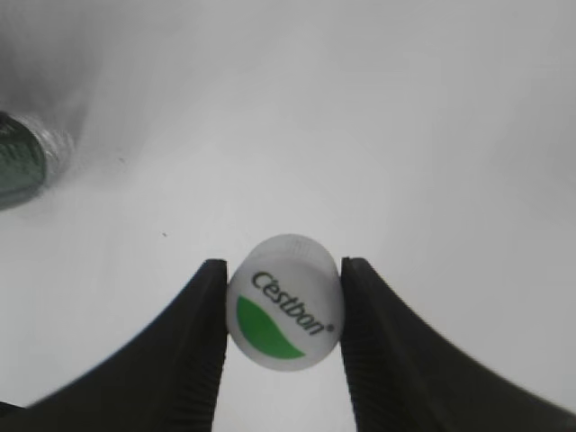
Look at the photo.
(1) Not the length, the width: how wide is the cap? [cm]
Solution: About 2.9 cm.
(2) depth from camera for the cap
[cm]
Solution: About 10.7 cm.
